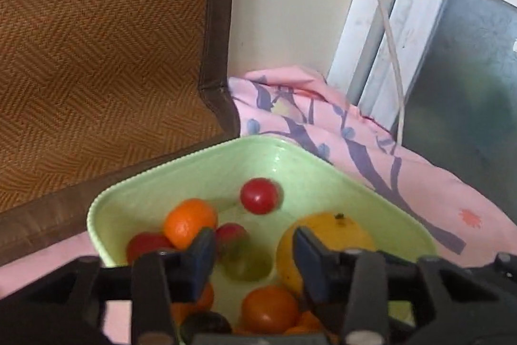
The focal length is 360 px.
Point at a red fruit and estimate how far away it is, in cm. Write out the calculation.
Position in the image: (260, 196)
Edges: (240, 196), (279, 196)
Size in the image = 279 - 240 = 39 px
Actual size ≈ 3.0 cm
Depth = focal length * actual size / size in the image = 360 * 3.0 / 39 = 27.7 cm
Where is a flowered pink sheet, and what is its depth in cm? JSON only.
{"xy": [289, 103], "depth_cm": 42.9}
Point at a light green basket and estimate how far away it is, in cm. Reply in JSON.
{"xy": [213, 174], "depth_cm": 26.2}
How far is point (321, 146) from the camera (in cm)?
38.0
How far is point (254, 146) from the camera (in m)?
0.283
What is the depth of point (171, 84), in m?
0.334
